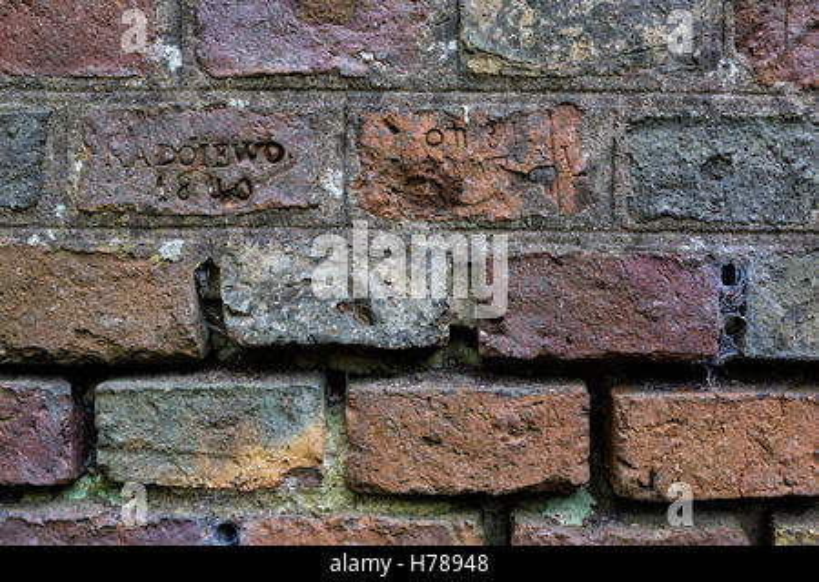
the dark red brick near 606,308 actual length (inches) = 8
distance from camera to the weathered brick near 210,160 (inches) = 38
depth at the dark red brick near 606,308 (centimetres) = 97
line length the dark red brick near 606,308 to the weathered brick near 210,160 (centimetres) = 38
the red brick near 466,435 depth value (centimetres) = 97
